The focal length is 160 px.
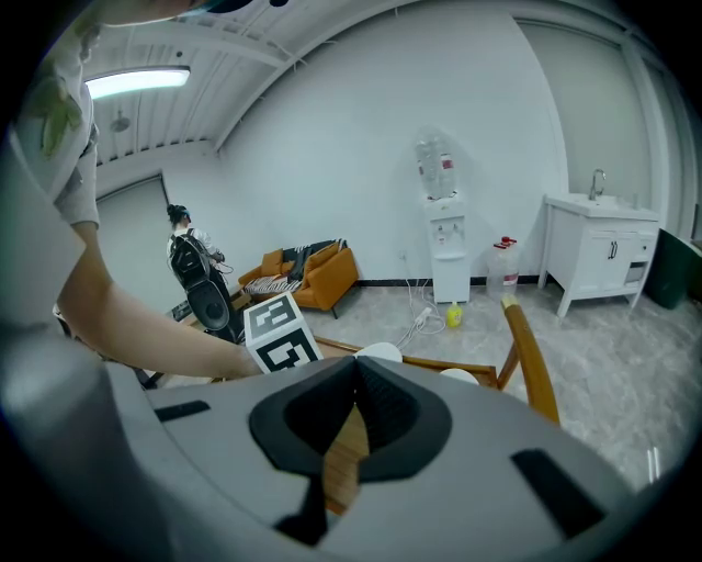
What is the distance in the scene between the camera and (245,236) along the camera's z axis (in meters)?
2.460

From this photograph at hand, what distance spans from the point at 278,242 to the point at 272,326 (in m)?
2.469

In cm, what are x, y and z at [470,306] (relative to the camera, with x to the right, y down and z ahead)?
(93.1, 24.0, 119.8)

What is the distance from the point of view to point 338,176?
4.847 ft

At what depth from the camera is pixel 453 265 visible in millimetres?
1150

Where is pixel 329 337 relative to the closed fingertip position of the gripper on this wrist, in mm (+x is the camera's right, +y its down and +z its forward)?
(-229, 470, 1281)

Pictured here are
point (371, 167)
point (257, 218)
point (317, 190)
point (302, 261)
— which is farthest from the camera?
point (257, 218)

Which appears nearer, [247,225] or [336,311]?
[336,311]

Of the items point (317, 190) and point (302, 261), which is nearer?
point (317, 190)

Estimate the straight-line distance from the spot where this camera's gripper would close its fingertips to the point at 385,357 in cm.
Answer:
24.4

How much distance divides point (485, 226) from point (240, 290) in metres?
2.890

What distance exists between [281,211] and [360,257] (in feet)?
4.044

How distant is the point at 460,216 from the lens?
3.211 feet

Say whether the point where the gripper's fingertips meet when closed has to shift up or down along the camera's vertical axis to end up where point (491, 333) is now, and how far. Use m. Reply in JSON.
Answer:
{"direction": "down", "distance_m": 0.329}

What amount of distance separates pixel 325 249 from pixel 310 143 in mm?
1139

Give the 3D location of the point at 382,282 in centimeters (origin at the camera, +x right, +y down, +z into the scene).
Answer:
(29.2, 5.7, 187.1)

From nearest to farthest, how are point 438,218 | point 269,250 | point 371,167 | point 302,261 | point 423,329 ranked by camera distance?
point 438,218
point 423,329
point 371,167
point 302,261
point 269,250

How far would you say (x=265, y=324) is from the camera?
155 millimetres

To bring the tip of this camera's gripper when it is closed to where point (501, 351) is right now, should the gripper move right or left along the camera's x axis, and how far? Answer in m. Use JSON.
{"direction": "right", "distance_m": 0.909}

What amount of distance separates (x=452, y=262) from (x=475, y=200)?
546mm

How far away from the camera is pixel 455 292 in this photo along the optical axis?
49.08 inches

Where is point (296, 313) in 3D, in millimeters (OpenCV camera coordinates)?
(-63, 37, 166)

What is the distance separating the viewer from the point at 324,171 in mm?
1509

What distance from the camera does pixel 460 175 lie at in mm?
1036

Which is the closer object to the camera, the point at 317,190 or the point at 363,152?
the point at 363,152

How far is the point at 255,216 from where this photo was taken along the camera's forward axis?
2.259 meters

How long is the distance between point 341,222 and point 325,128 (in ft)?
3.179
